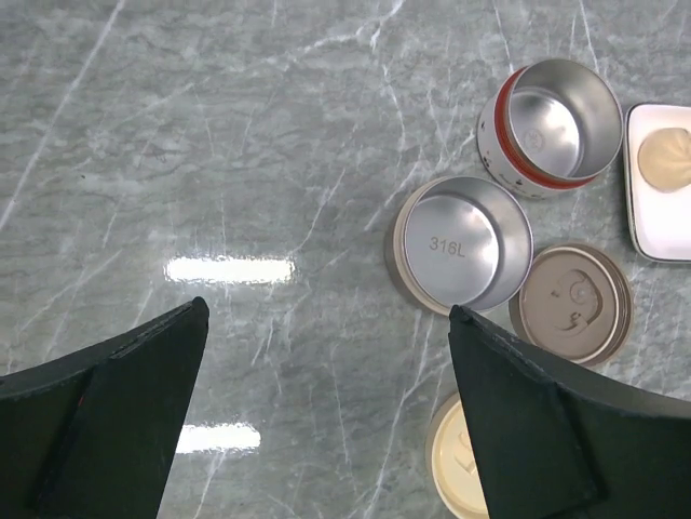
1. How far off is the brown lid at (x=572, y=305) from the hand's fingertips? Answer in mm.
332 mm from the fingertips.
2. How far off is the plain steel tin at (x=459, y=240) from the hand's fingertips? Answer in mm.
258 mm from the fingertips.
